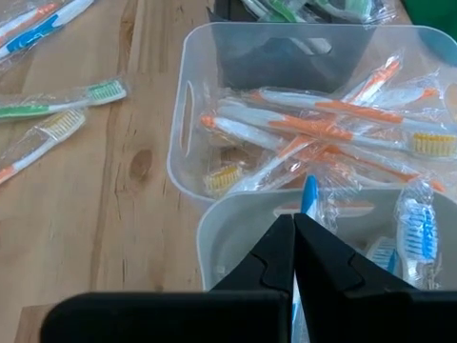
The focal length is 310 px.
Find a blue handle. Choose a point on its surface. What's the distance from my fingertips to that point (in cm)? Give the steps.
Where the fingertips would meet: at (297, 223), depth ≈ 10.9 cm
Blue handle: at (45, 29), depth ≈ 31.7 cm
Ahead = object depth - fingertip depth = 31.7 - 10.9 = 20.8 cm
Right of the fingertips ≈ -24.3 cm
Down from the fingertips ≈ -16.6 cm
Total distance = √(ahead² + right² + down²) = √(20.8² + (-24.3)² + (-16.6)²) = 36.0 cm
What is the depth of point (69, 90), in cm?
28.5
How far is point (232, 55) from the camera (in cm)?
23.8
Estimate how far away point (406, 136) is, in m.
0.18
